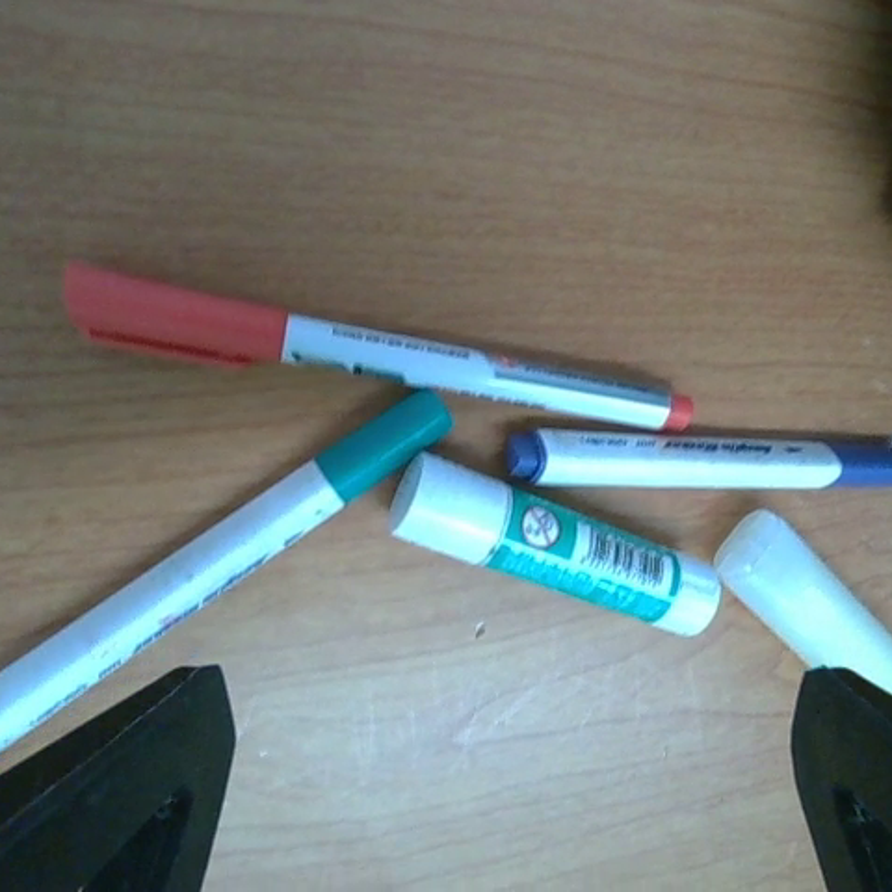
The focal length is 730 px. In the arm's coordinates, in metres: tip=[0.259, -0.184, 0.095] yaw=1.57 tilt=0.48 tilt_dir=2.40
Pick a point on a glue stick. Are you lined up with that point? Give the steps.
Glue stick: at (450, 510)
Going straight down, the gripper lands at: (398, 567)
Gap right in the image ~ 0.008 m
Gap up in the image ~ 0.016 m
Image right, in the arm's axes = (cos(yaw), sin(yaw)) = (cos(1.57), sin(1.57)) = (0.001, 1.000)
Image up, in the arm's axes = (-sin(yaw), cos(yaw)) = (-1.000, 0.001)
Move = gap right * image right + gap up * image up = 0.008 * (0.001, 1.000) + 0.016 * (-1.000, 0.001) = (-0.016, 0.008) m
Goal = tip + move = (0.259, -0.184) + (-0.016, 0.008) = (0.243, -0.176) m
Distance to move = sqrt((-0.016)**2 + 0.008**2) = 0.018 m
Lined up (within 0.02 m)? 0.018 < 0.02, so yes
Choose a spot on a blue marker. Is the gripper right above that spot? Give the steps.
Blue marker: at (541, 456)
Going straight down, the gripper lands at: (398, 567)
Gap right in the image ~ 0.032 m
Gap up in the image ~ 0.027 m
Image right, in the arm's axes = (cos(yaw), sin(yaw)) = (cos(1.57), sin(1.57)) = (0.001, 1.000)
Image up, in the arm's axes = (-sin(yaw), cos(yaw)) = (-1.000, 0.001)
Move = gap right * image right + gap up * image up = 0.032 * (0.001, 1.000) + 0.027 * (-1.000, 0.001) = (-0.027, 0.032) m
Goal = tip + move = (0.259, -0.184) + (-0.027, 0.032) = (0.232, -0.152) m
Distance to move = sqrt((-0.027)**2 + 0.032**2) = 0.042 m
Lined up (within 0.02 m)? 0.042 >= 0.02, so no
